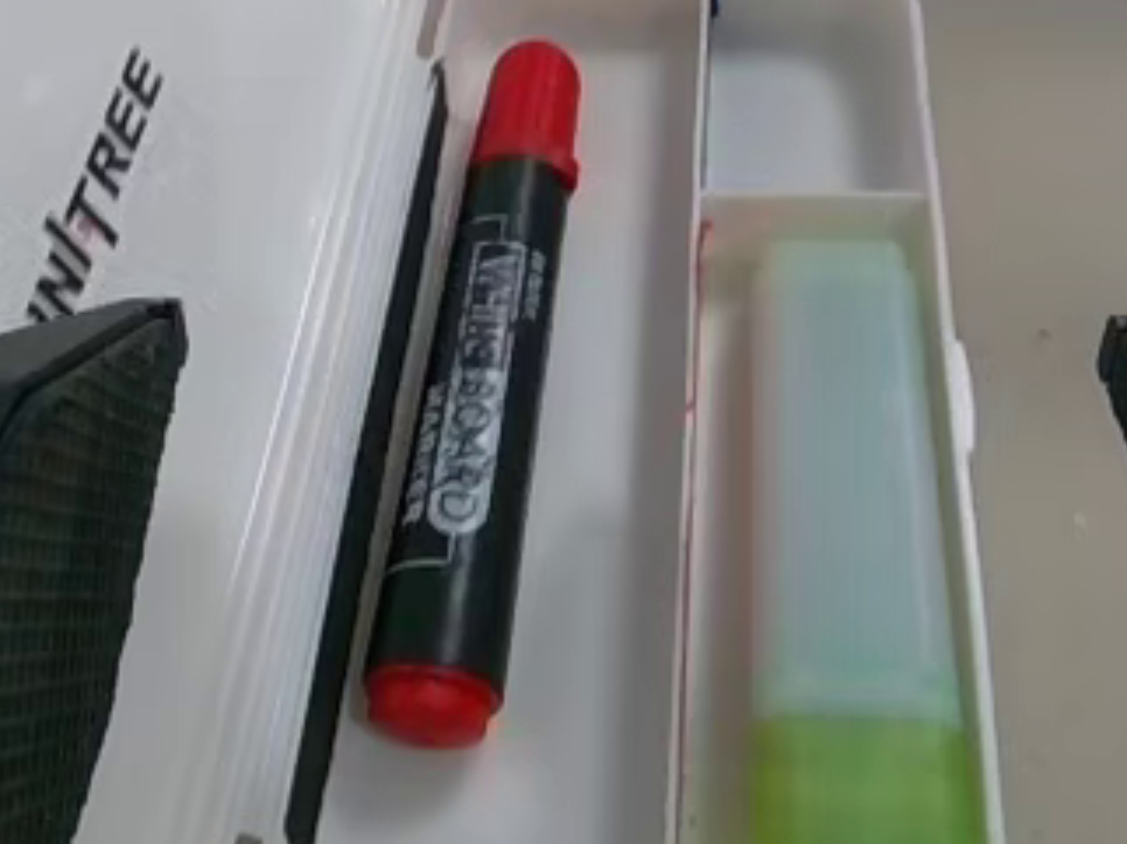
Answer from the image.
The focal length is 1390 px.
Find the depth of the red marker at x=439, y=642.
About 174 mm
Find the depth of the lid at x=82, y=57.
About 187 mm
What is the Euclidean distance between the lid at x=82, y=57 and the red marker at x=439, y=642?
About 91 mm
